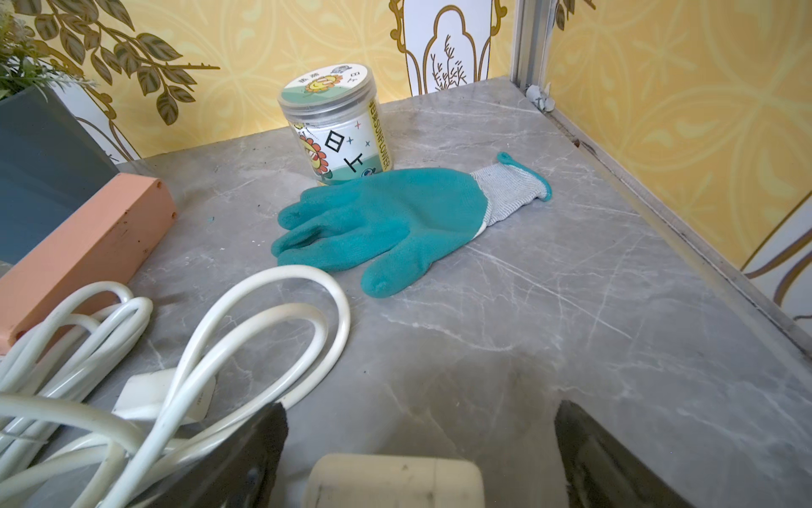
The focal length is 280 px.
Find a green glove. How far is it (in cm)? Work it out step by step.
Pixel: (394, 219)
Edges: (277, 258), (551, 197)
Span in the image = sqrt((551 - 277)**2 + (258 - 197)**2) = 281 px
True span ~ 22.5 cm
Depth = focal length * true span / span in the image = 280 * 22.5 / 281 = 22.4 cm
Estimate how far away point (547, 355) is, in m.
0.163
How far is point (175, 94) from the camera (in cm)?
39.5
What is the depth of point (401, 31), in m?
0.375
